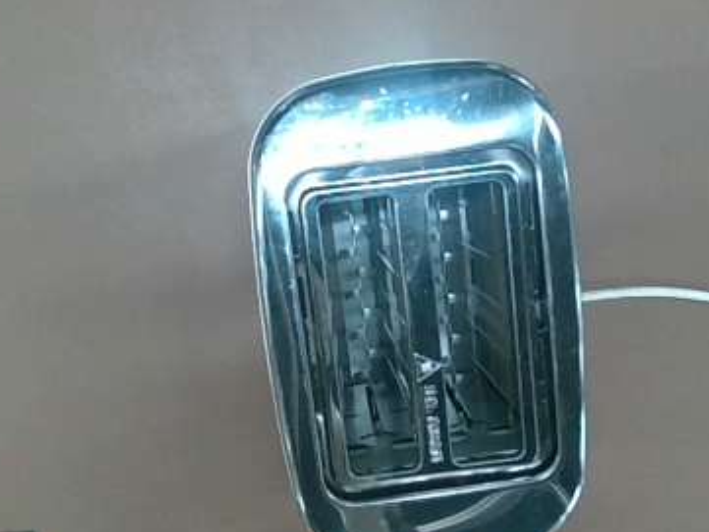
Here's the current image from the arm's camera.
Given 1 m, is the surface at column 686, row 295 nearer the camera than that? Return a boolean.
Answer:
true
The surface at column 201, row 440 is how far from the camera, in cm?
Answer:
56.0 cm
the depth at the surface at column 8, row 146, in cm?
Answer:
52.3 cm
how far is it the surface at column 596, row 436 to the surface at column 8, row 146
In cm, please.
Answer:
47.8 cm
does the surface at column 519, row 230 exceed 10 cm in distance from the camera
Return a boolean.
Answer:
true
